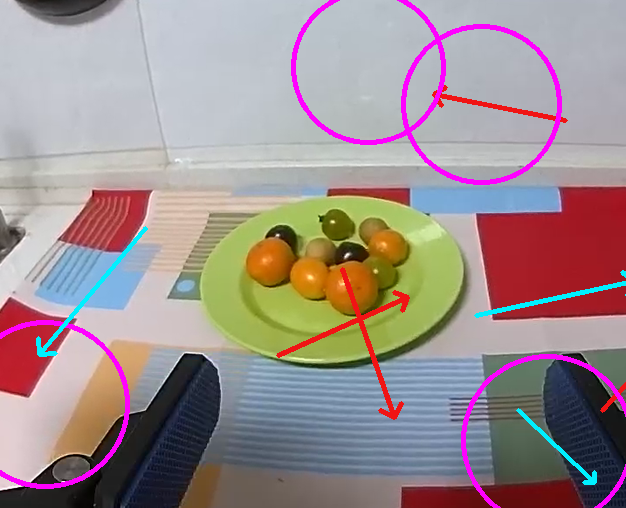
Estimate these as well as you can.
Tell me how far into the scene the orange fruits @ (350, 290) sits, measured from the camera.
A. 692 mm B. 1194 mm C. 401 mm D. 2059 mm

C. 401 mm

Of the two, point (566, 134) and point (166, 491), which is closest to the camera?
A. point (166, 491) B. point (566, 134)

A. point (166, 491)

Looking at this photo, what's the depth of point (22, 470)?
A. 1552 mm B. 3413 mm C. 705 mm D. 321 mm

D. 321 mm

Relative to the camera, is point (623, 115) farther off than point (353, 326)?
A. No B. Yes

B. Yes

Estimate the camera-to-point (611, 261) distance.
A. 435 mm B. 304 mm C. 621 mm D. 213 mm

A. 435 mm

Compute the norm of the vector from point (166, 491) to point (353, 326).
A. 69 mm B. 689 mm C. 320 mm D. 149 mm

C. 320 mm

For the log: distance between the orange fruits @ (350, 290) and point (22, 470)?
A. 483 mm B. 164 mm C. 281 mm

C. 281 mm

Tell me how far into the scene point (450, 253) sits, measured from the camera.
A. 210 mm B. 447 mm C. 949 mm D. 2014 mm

B. 447 mm

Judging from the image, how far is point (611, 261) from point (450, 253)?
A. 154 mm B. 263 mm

A. 154 mm

